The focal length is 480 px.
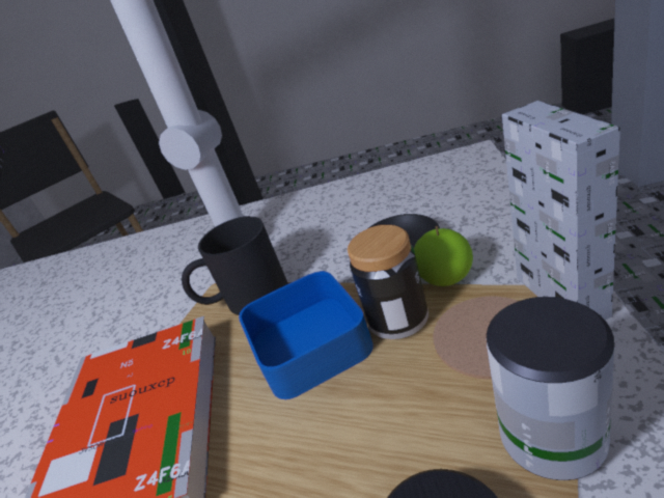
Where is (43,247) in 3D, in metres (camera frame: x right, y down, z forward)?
(-1.109, -0.006, 1.846)

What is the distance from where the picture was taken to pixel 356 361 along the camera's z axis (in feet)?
1.55

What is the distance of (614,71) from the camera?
184.1cm

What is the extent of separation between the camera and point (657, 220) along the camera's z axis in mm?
1694

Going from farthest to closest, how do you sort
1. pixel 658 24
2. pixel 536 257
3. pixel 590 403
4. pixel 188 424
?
pixel 658 24, pixel 536 257, pixel 188 424, pixel 590 403

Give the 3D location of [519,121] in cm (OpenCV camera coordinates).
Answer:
(15.4, -10.4, 39.5)

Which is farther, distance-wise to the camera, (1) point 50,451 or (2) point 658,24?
(2) point 658,24

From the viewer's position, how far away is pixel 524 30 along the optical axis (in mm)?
2542

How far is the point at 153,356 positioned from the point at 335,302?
209mm

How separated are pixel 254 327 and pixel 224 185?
0.23 meters

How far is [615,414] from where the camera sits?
1.189 ft

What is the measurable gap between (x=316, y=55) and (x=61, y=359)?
239.6 centimetres

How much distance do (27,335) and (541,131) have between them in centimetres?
72.4

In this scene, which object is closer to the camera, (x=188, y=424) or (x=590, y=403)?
(x=590, y=403)

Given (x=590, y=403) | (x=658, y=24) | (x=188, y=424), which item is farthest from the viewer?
(x=658, y=24)

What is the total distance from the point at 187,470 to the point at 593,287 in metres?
0.37

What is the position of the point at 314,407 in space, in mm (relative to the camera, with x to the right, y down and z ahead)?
(-16, 147, 446)

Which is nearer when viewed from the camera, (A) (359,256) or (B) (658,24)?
(A) (359,256)

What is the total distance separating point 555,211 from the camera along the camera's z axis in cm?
39.4

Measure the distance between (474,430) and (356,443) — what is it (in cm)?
9.7

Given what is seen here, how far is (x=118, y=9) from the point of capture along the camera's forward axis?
545mm

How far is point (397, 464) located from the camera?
1.236ft

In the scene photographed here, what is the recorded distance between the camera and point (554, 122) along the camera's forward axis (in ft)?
1.23
